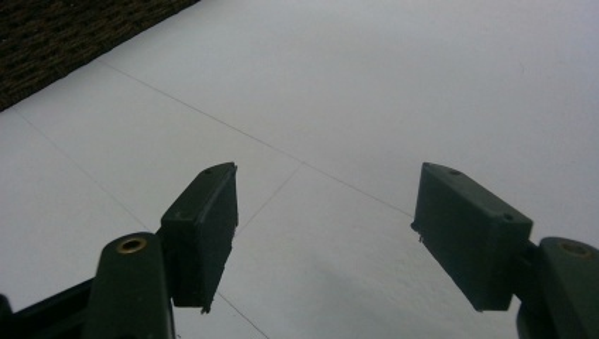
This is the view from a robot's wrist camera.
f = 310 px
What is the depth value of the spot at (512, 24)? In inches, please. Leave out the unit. 11
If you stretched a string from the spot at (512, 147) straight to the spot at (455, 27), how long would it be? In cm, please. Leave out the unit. 15
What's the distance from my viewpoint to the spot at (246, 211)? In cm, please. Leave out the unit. 19
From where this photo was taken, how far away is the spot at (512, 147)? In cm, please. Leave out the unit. 19
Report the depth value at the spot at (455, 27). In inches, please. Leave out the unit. 11
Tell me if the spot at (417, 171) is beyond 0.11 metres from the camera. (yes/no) yes
